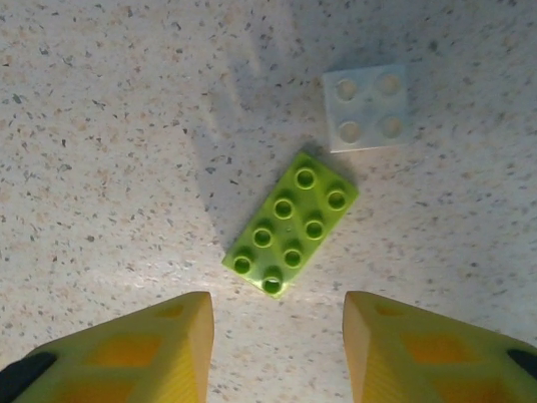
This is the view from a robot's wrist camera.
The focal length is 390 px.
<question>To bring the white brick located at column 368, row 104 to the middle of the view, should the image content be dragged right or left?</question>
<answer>left</answer>
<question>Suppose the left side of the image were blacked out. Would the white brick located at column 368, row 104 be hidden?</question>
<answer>no</answer>
